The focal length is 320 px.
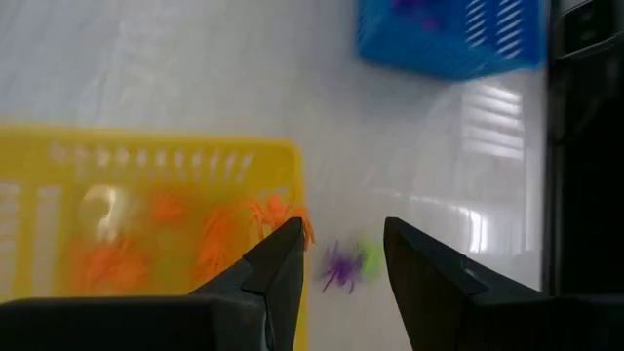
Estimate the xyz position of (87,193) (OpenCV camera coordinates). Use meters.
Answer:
(-0.103, 0.007, 0.141)

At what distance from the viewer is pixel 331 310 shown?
7.04 inches

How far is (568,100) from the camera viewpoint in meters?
0.303

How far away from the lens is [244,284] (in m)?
0.063

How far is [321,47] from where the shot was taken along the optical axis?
0.217 metres

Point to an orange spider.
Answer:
[281,214]

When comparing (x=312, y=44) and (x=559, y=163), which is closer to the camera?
(x=312, y=44)

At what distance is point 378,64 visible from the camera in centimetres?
23.5

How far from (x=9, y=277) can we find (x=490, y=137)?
325 mm

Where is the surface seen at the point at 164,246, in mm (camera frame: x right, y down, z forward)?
(-73, 33, 152)

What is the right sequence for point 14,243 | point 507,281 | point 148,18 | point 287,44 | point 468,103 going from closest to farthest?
point 507,281
point 14,243
point 148,18
point 287,44
point 468,103

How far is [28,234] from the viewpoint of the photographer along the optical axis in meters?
0.130

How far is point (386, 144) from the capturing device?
0.224 meters

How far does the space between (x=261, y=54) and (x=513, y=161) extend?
0.784 feet

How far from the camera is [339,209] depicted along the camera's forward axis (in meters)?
0.196

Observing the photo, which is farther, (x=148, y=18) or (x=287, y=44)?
(x=287, y=44)

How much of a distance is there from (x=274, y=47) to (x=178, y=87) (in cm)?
6.7

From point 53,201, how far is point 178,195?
5.1cm

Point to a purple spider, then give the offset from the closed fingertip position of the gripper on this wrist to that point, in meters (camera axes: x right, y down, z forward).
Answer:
[340, 268], offset (0.005, 0.035, 0.078)
